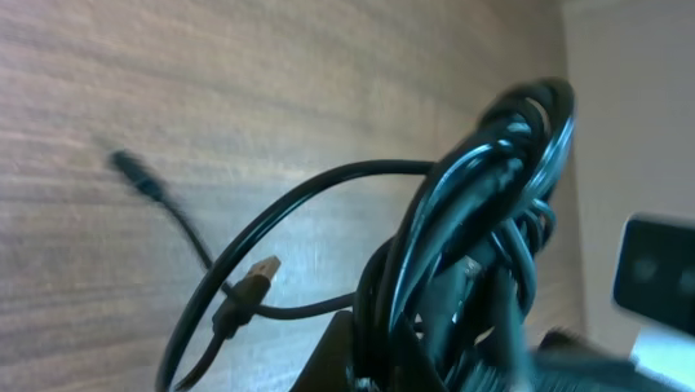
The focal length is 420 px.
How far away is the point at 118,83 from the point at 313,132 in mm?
124

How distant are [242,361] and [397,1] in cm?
32.2

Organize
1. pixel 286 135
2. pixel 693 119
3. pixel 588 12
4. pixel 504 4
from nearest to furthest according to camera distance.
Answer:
pixel 286 135 < pixel 504 4 < pixel 693 119 < pixel 588 12

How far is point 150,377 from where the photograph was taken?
0.689 ft

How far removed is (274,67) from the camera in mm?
276

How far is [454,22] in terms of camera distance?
451 mm

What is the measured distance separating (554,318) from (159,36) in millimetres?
618

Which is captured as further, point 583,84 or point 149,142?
point 583,84

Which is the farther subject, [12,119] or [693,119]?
[693,119]

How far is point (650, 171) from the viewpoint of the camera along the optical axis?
0.65 m

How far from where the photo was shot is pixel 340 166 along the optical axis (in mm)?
312

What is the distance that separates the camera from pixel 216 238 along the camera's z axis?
0.24 meters

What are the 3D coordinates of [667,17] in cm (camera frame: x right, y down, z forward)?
(52.2, -29.1, 63.9)

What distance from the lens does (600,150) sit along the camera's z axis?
0.71 meters

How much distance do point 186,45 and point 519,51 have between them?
19.71 inches

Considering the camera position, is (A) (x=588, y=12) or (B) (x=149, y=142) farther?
(A) (x=588, y=12)

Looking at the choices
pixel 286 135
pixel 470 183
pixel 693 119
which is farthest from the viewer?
pixel 693 119

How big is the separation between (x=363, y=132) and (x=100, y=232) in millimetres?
196

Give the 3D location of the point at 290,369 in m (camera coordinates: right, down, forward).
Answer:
(-0.036, 0.109, 0.268)

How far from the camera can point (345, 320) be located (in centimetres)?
8.7

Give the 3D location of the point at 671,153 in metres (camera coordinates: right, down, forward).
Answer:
(0.519, -0.068, 0.633)

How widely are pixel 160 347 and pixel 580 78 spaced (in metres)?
0.79

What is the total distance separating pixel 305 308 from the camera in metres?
0.27
